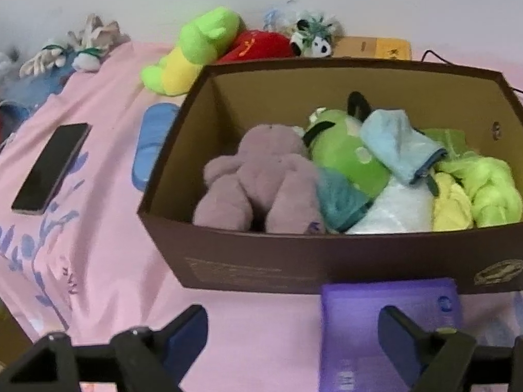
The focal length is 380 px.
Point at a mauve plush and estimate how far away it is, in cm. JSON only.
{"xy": [260, 181], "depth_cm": 28.3}
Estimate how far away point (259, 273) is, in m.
0.282
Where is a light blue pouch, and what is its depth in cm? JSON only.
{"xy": [402, 144], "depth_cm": 33.2}
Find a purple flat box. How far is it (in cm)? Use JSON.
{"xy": [354, 340], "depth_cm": 23.9}
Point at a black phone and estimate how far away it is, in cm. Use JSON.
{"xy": [52, 168], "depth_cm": 46.3}
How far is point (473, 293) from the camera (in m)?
0.304
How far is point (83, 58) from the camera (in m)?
0.597
